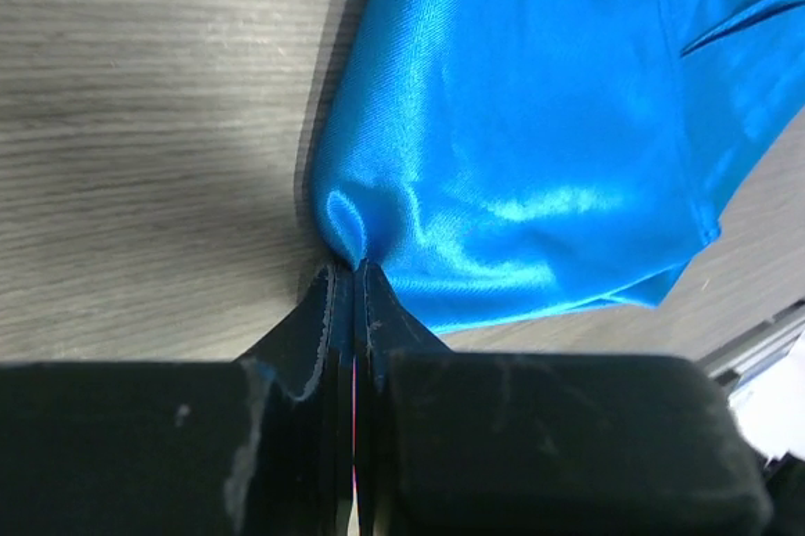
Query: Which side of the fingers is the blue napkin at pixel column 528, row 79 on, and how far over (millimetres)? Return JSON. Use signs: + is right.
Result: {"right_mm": 52}
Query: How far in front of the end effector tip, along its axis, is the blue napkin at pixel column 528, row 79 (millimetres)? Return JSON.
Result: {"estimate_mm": 48}
